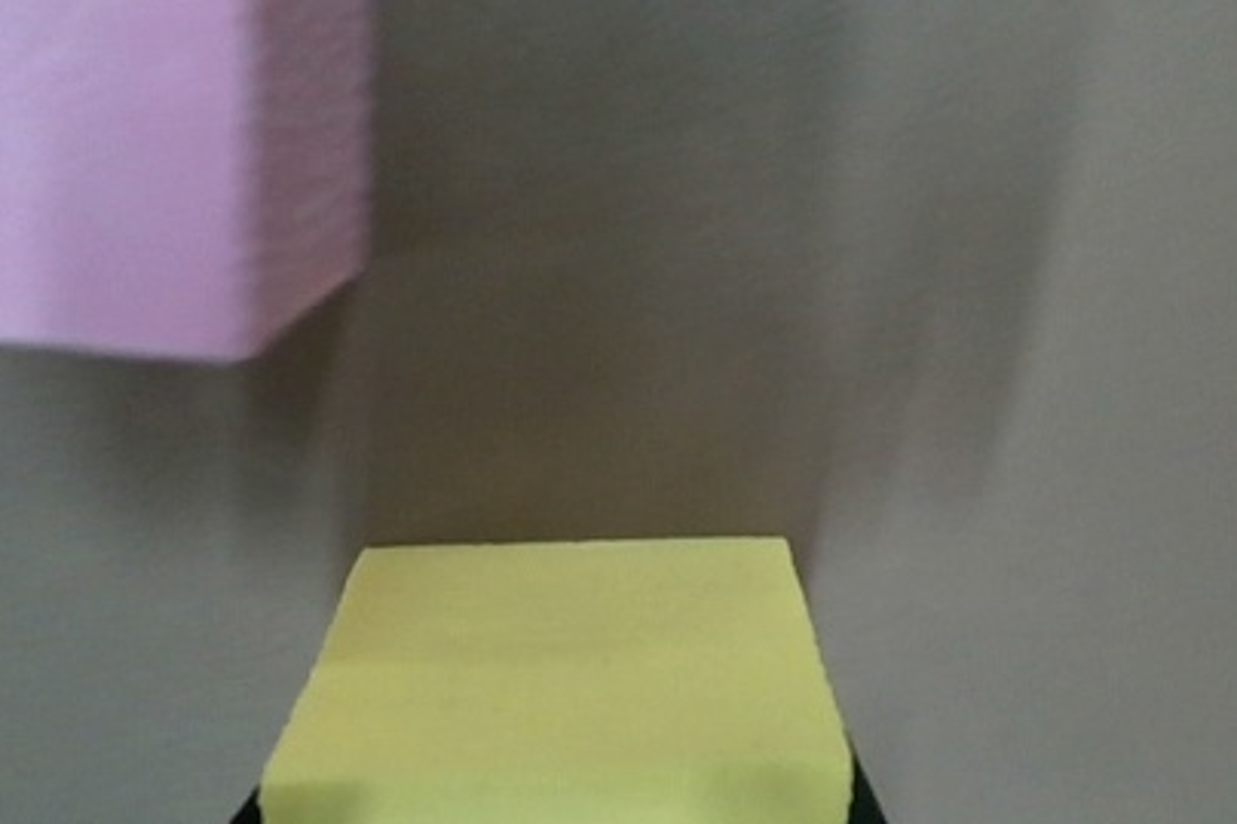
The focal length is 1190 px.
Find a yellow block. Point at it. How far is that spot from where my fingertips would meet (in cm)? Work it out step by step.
Where the fingertips would meet: pixel (575, 817), depth ≈ 16.4 cm
Yellow block: pixel (555, 791), depth ≈ 11.8 cm
Ahead = object depth - fingertip depth = 11.8 - 16.4 = -4.6 cm
Right of the fingertips ≈ 0.1 cm
Down from the fingertips ≈ -2.0 cm
Distance = √(ahead² + right² + down²) = √((-4.6)² + 0.1² + (-2.0)²) = 5.0 cm
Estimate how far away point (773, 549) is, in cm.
17.3
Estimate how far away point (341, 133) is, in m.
0.144
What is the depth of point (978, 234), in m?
0.168
